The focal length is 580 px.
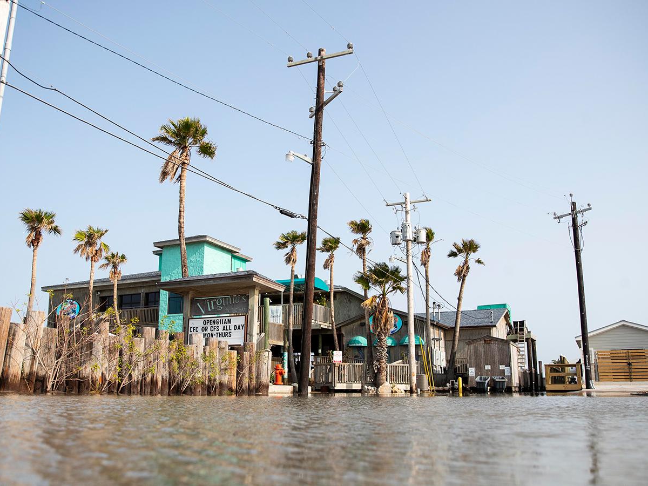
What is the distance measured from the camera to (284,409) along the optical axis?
7.59 meters

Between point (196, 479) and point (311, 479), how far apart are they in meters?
0.43

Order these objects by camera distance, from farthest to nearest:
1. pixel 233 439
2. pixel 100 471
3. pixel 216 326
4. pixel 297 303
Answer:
pixel 297 303
pixel 216 326
pixel 233 439
pixel 100 471

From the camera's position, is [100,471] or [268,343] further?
[268,343]

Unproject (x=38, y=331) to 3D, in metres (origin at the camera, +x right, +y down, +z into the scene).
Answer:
(-5.09, 1.59, 10.13)

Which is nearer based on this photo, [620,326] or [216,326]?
[216,326]

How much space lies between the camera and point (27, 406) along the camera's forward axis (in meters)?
5.56

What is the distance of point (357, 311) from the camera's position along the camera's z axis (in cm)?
4004

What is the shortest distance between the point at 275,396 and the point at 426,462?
13.4 m

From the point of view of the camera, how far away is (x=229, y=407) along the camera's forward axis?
7.32 meters

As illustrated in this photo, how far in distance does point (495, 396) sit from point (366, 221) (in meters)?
19.6

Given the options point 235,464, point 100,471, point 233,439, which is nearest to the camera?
point 100,471

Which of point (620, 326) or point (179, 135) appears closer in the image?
point (179, 135)

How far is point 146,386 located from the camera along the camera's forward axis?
41.0ft

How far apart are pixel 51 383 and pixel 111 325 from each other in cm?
540

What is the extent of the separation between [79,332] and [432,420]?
7.84 metres

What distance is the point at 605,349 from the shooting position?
39.0 metres

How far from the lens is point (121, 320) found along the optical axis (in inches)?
524

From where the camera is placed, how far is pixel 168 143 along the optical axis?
31553 millimetres

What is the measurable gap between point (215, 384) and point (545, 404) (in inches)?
312

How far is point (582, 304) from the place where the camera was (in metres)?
32.2

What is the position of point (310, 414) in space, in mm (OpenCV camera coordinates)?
(-144, 1846, 6259)

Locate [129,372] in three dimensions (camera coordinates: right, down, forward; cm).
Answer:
(-404, 269, 1191)
